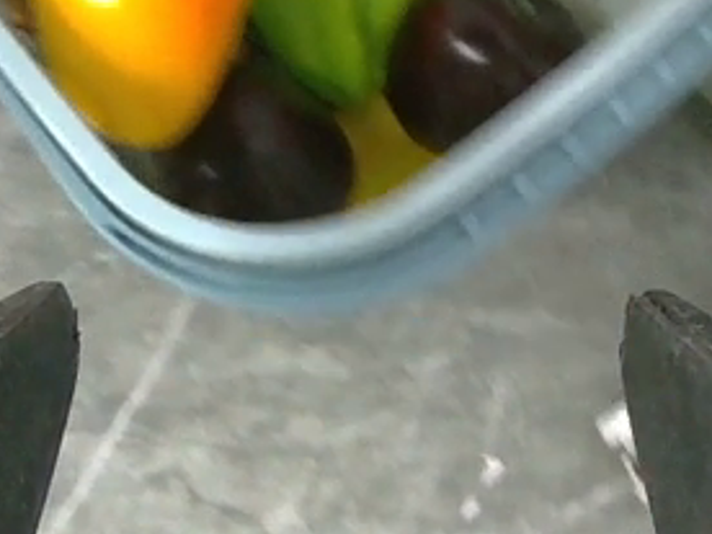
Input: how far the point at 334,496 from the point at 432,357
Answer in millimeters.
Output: 62 mm or so.
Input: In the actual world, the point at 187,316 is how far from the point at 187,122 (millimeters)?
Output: Looks like 118 mm.
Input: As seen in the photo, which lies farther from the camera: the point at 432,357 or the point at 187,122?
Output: Looks like the point at 432,357.
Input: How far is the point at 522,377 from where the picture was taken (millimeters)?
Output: Around 384 mm.
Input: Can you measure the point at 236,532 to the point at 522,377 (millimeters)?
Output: Somewhere around 118 mm.
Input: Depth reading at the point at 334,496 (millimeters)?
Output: The camera is 373 mm from the point at 334,496.
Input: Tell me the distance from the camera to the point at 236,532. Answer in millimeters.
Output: The point at 236,532 sits about 369 mm away.
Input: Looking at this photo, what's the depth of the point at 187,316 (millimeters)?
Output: Depth: 390 mm.
